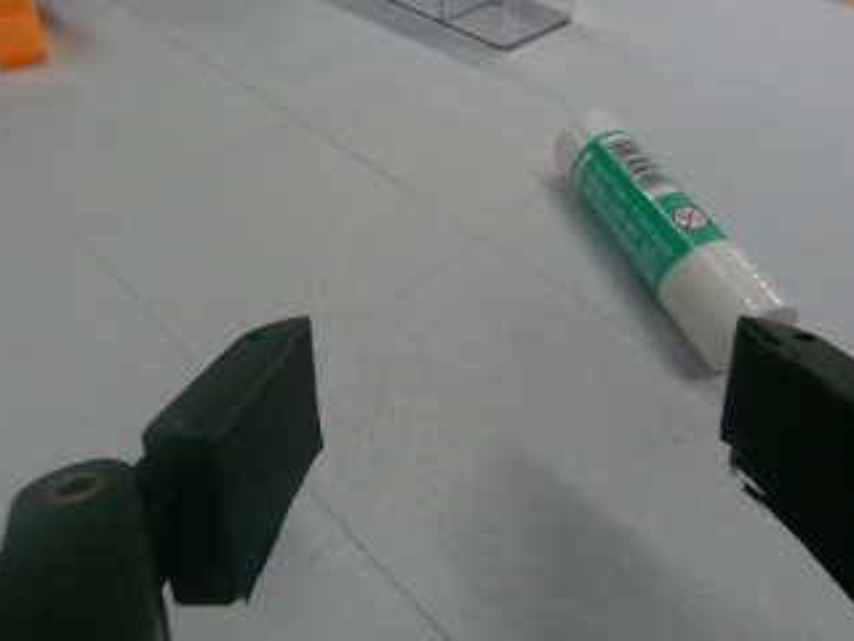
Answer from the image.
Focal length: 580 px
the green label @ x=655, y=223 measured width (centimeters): 2
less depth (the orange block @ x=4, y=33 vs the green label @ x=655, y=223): green label
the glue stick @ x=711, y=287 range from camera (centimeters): 15
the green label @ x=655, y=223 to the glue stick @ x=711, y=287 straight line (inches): 1
